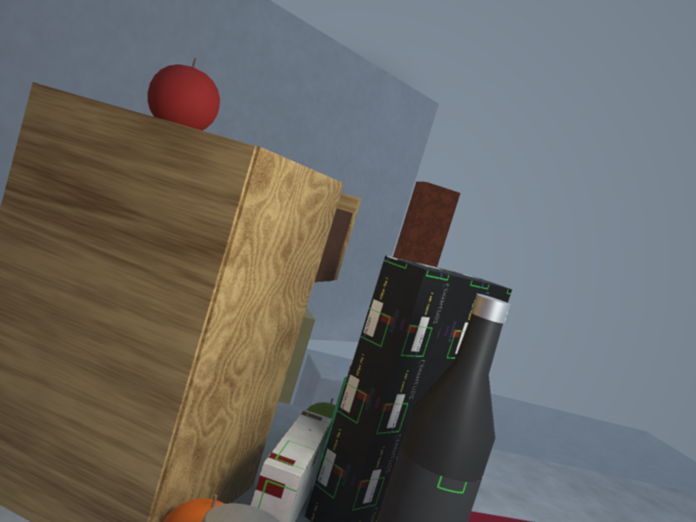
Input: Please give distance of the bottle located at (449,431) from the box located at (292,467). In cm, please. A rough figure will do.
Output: 16
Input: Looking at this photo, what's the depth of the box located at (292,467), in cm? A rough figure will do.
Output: 59
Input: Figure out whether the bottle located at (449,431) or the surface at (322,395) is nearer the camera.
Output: bottle located at (449,431)
